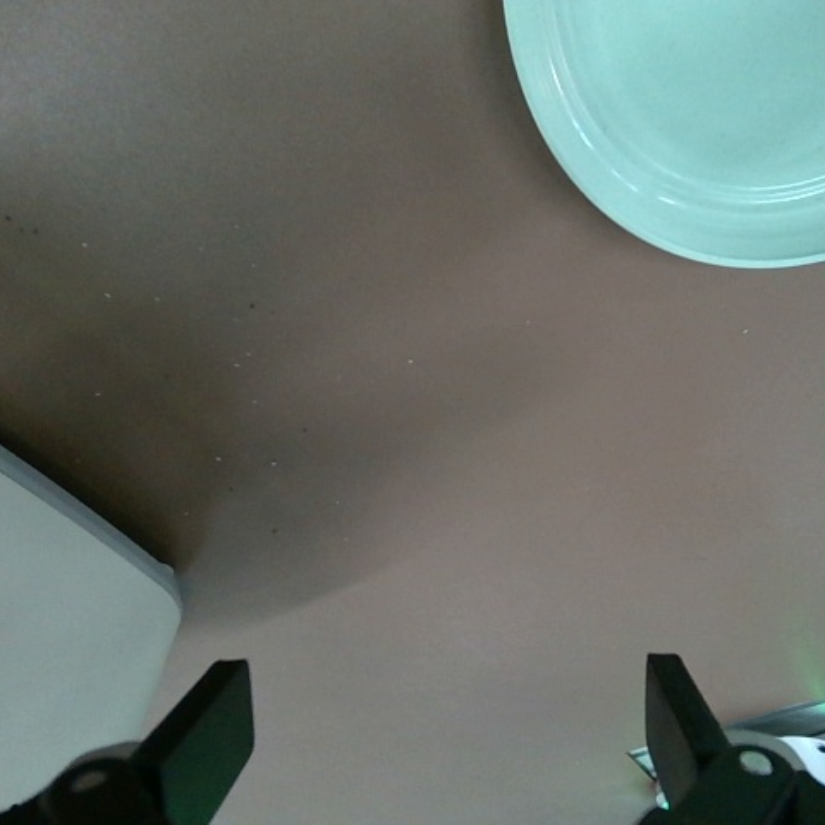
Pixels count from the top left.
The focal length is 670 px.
For a straight-on approach to the pale green plate at (x=751, y=133), what lateral and vertical repositioning does the gripper need first? (in centimeters) Reply in plain English.
Answer: Aligning the claw with the pale green plate at (x=751, y=133) in the tool frame takes 10.2cm to the right and 15.8cm up.
Please estimate how far the pale green plate at (x=751, y=133) lies ahead of the gripper tips along its pointing axis. (in centimeters) Reply in plain English.
Answer: The along-axis distance from the fingertips to the pale green plate at (x=751, y=133) works out to 8.6cm.
